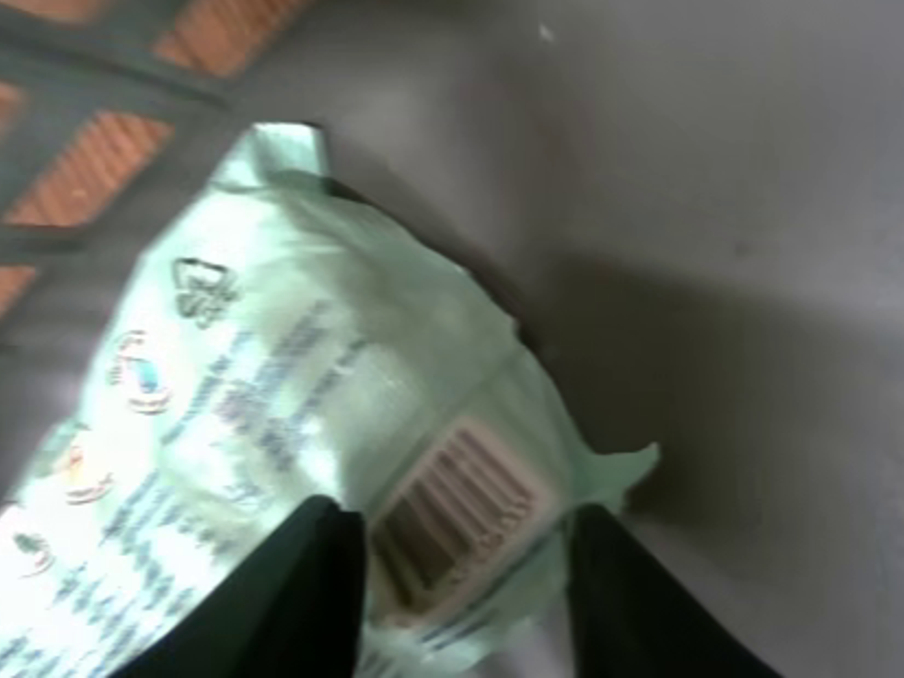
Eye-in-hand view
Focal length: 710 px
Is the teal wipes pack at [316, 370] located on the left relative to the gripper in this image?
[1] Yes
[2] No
1
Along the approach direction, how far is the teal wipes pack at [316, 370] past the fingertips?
8 mm
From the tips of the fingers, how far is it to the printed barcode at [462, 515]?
10 mm
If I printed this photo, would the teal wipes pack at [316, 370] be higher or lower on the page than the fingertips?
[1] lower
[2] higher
2
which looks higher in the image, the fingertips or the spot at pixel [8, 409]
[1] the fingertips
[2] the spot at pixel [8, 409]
2
